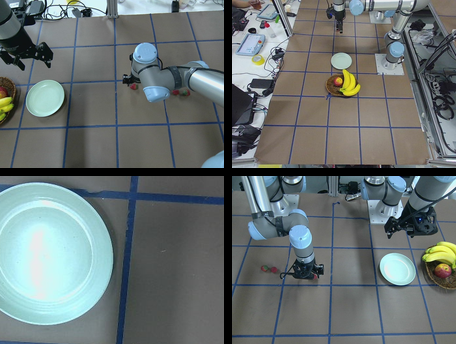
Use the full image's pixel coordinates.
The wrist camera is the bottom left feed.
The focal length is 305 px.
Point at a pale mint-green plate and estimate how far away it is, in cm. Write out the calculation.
Position in the image: (41, 252)
Opposite edges: (27, 323), (54, 185)
Size in the image = sqrt((54 - 27)^2 + (323 - 185)^2) = 141 px
Real size: about 19.3 cm
Depth = focal length * real size / size in the image = 305 * 19.3 / 141 = 41.7 cm
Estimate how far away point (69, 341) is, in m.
0.48
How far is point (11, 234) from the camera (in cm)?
42.1
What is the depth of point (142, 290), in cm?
45.4
